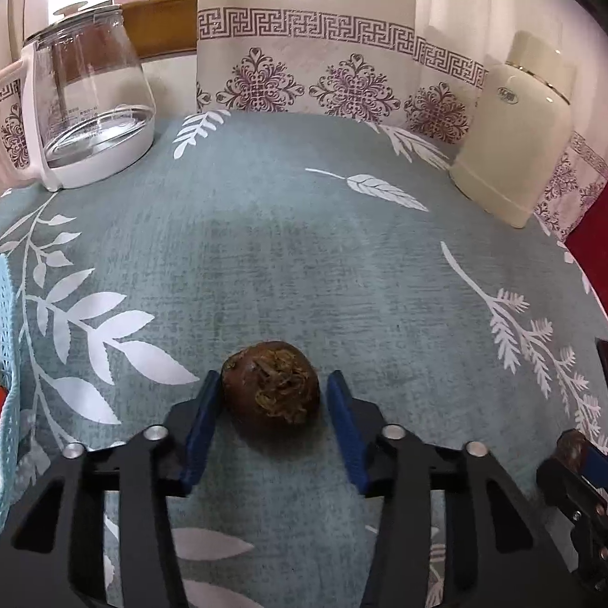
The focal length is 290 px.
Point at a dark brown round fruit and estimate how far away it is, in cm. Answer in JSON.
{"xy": [271, 385], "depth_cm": 10.7}
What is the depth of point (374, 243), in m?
0.186
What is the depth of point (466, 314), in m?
0.157
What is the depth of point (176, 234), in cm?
18.1
